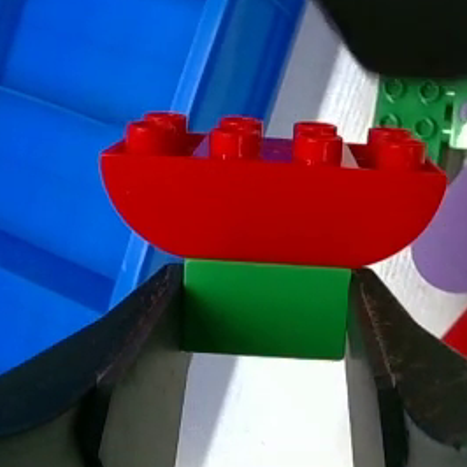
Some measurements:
Prompt: Scrolling through this picture from its upper end, which of the green brick at pixel (244,308) or the red curved lego at pixel (225,193) do you come across first?
Response: the red curved lego

Prompt: If a gradient fades the image to black at its bottom edge, which of the red curved lego at pixel (225,193) or the green brick at pixel (244,308) would be dimmed more?
Response: the green brick

